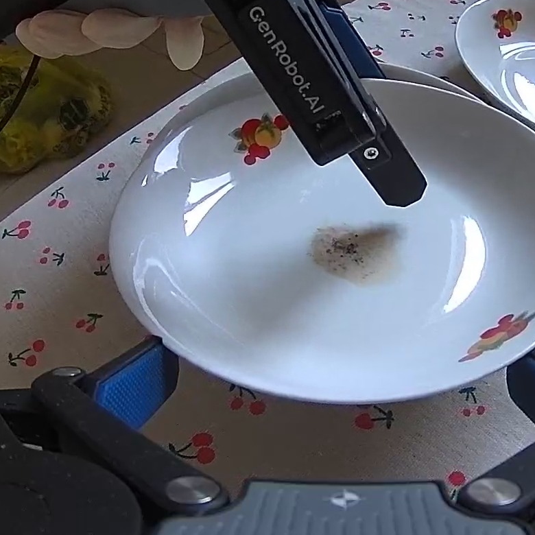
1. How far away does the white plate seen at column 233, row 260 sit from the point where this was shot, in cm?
16.8 centimetres
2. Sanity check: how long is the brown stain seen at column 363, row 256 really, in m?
0.030 metres
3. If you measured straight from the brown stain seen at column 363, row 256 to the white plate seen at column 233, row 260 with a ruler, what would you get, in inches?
1.7 inches
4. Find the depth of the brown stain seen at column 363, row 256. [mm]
171 millimetres
